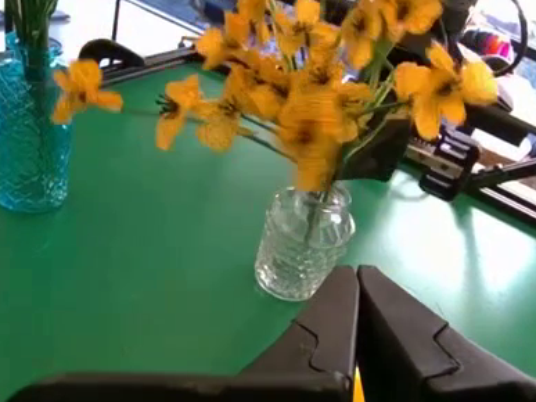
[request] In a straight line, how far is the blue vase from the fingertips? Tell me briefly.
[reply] 0.321 m in a straight line.
